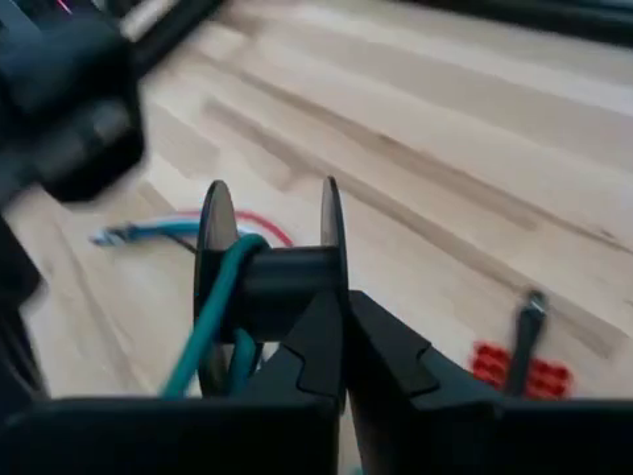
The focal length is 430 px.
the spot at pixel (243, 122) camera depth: 16.7 inches
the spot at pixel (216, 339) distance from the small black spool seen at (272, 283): 0.9 inches
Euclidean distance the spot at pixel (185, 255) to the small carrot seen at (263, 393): no small carrot in this image
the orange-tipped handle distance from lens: not in view
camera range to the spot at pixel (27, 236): 18.5 inches
